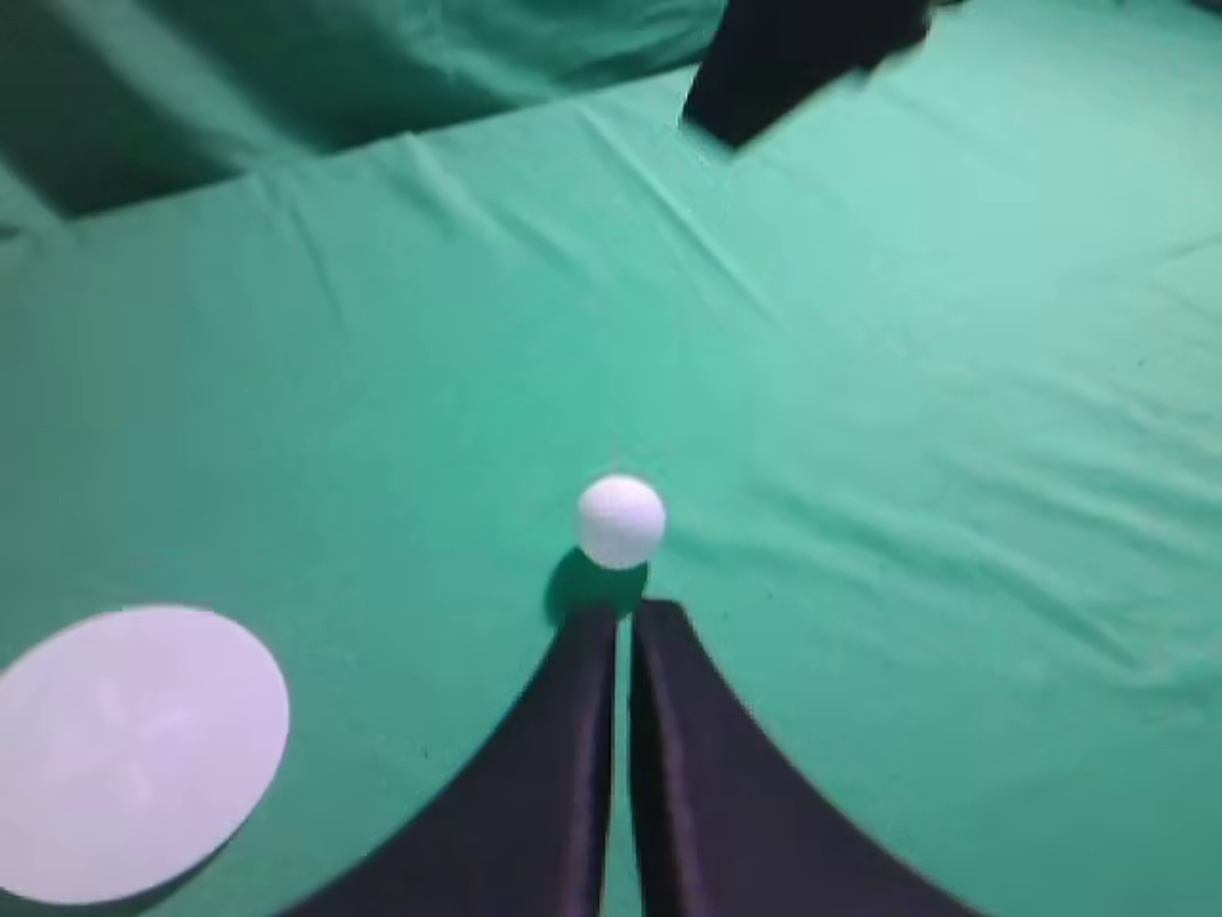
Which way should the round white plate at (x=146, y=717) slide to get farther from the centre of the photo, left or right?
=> left
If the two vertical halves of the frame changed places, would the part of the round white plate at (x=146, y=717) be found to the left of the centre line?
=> no
